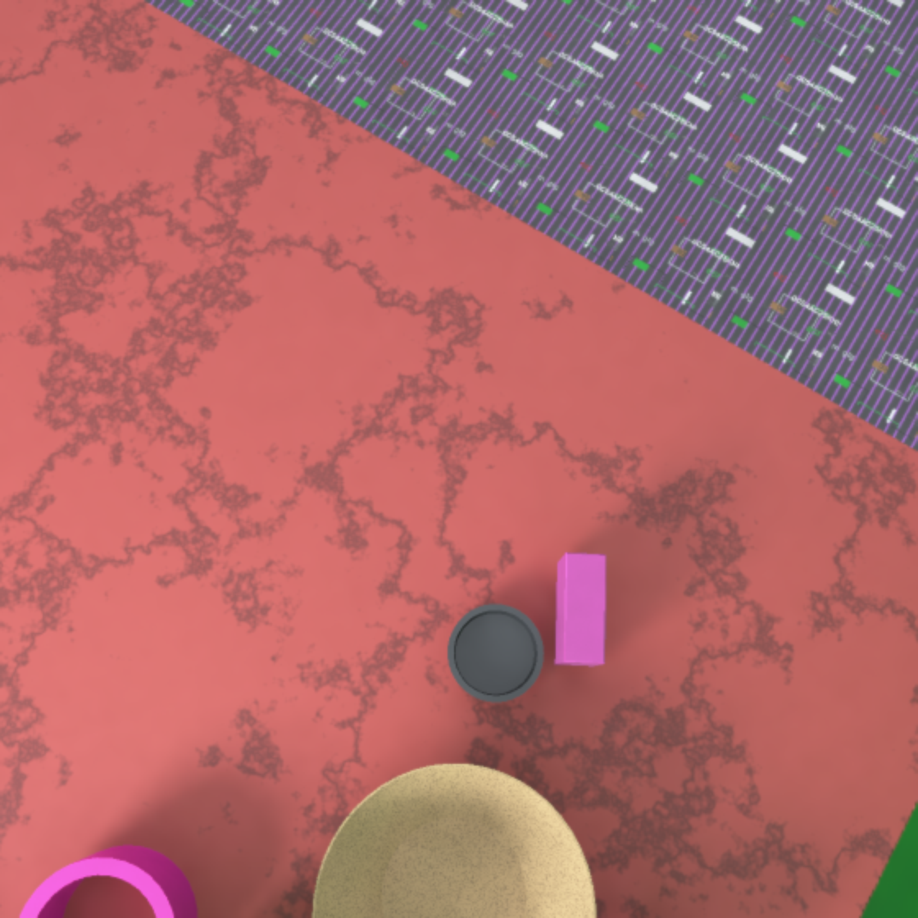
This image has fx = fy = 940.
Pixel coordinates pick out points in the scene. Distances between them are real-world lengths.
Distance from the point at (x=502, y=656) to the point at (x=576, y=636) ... 0.065 m
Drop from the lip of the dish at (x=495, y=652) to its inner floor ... 0.013 m
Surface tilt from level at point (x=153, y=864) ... 90°
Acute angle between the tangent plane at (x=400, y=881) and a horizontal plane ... 0°
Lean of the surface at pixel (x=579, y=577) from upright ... 90°
